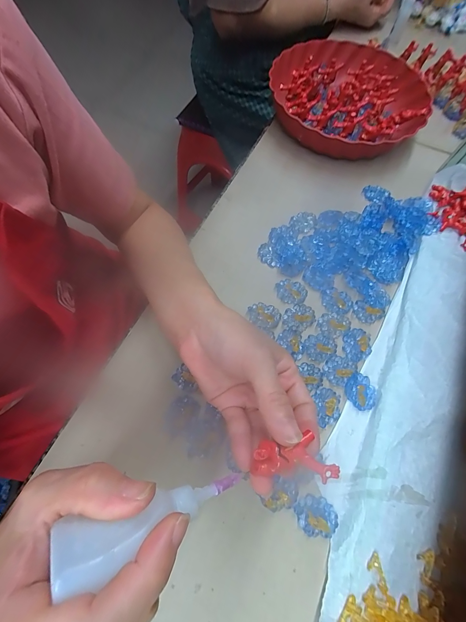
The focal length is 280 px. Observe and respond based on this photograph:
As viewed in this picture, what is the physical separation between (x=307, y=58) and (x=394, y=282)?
377mm

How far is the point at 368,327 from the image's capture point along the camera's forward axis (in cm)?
33.0

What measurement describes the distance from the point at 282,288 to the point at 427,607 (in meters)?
0.300

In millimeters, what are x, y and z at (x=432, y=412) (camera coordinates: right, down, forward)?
(196, 100, 275)

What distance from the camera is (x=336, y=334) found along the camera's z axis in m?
0.323

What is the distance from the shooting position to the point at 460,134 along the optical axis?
1.505 ft

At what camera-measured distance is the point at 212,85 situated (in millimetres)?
648

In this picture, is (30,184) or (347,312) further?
(347,312)

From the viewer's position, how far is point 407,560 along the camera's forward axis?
23.2 cm

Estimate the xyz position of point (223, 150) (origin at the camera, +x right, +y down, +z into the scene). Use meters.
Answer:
(-0.028, -0.451, 0.790)

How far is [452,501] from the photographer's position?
25.1 centimetres

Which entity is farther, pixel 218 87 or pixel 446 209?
pixel 218 87

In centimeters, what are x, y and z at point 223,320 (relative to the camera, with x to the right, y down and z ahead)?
(-0.7, 0.7, 20.5)

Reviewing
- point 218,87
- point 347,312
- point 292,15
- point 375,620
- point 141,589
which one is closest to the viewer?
point 141,589

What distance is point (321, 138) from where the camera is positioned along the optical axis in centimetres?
39.1

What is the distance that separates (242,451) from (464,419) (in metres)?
0.243

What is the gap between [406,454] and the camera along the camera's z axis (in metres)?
0.265

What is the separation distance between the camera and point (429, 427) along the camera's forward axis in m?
0.272

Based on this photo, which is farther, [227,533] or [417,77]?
[417,77]

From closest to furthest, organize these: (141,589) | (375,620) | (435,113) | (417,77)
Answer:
(141,589) < (375,620) < (417,77) < (435,113)

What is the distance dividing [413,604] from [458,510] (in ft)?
0.273

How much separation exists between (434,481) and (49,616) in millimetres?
300

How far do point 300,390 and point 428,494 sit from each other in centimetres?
16.9
